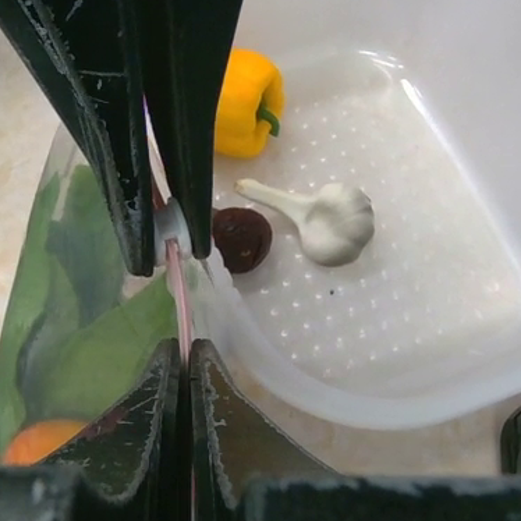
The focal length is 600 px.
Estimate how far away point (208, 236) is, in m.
0.141
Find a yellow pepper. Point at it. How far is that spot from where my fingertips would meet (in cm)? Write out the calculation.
Where the fingertips would meet: at (187, 353), depth ≈ 14.9 cm
Yellow pepper: at (250, 109), depth ≈ 43.6 cm
Forward = object depth − fingertip depth = 43.6 − 14.9 = 28.7 cm
Right of the fingertips ≈ 3.7 cm
Down from the fingertips ≈ -13.7 cm
Total distance = √(forward² + right² + down²) = √(28.7² + 3.7² + (-13.7)²) = 32.0 cm
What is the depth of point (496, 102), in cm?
43.9
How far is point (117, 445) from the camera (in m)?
0.085
